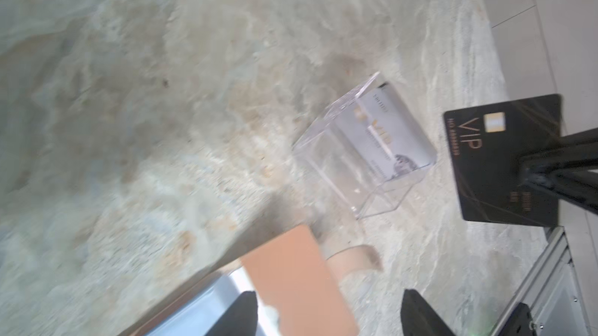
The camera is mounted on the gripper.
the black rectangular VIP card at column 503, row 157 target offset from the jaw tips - 11 centimeters right, 2 centimeters up and 8 centimeters forward.
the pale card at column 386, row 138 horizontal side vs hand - Right.
